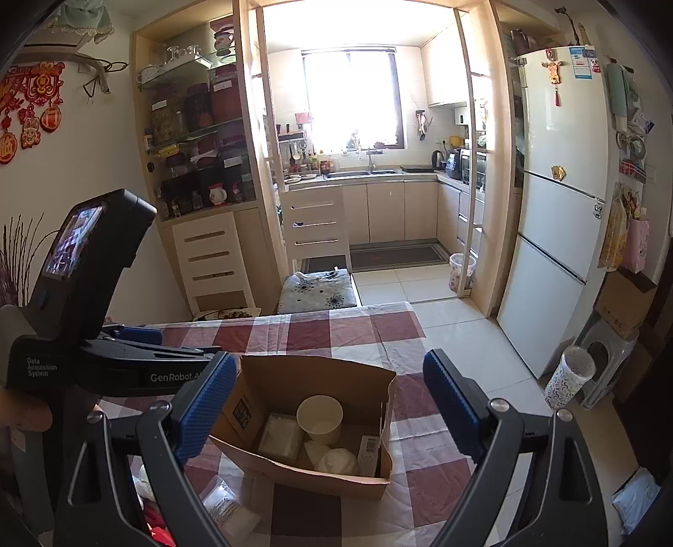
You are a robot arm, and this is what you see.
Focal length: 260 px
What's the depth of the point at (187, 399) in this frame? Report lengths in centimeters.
7.8
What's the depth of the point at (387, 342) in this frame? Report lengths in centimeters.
57.1
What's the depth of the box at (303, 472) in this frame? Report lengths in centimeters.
21.0
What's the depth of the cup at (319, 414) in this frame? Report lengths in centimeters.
36.3
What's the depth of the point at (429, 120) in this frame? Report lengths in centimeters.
243.1
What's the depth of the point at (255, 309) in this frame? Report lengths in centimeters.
126.9
